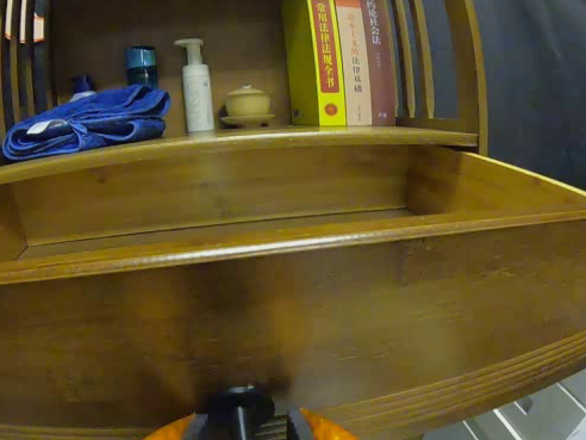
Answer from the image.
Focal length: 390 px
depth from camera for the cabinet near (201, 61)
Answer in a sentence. The distance from the camera to the cabinet near (201, 61) is 60.7 cm.
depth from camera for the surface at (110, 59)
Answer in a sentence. The distance from the camera to the surface at (110, 59) is 59.0 cm.
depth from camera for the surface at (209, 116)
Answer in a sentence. The distance from the camera to the surface at (209, 116) is 62.6 cm.
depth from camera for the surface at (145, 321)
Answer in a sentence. The distance from the camera to the surface at (145, 321) is 12.4 cm.
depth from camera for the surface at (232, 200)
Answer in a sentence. The distance from the camera to the surface at (232, 200) is 46.3 cm.
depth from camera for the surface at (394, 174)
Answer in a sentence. The distance from the camera to the surface at (394, 174) is 49.4 cm.
